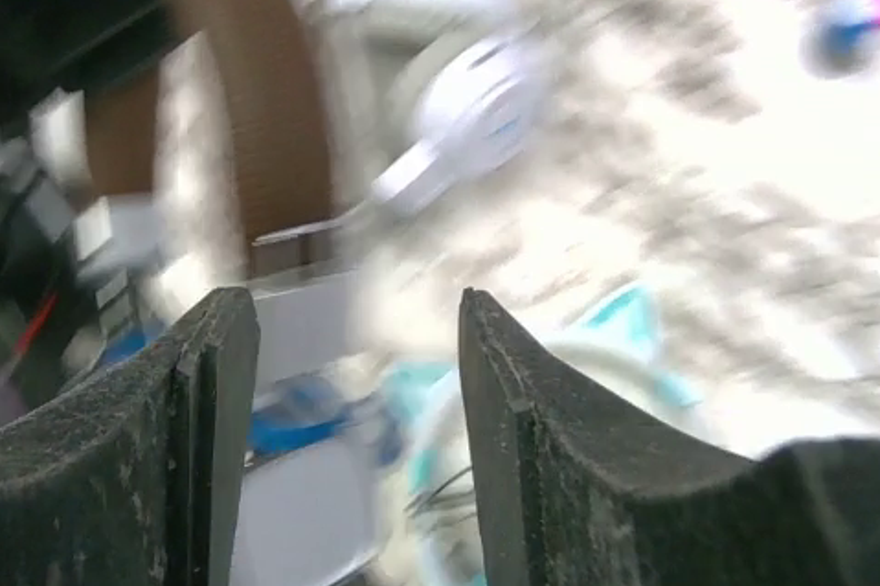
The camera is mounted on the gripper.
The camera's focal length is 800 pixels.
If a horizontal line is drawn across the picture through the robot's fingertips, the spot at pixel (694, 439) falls below it.
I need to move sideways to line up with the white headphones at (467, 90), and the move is 5.6 centimetres right.
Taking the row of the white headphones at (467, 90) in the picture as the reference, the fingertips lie below it.
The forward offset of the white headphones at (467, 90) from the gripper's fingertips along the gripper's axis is 27.5 centimetres.
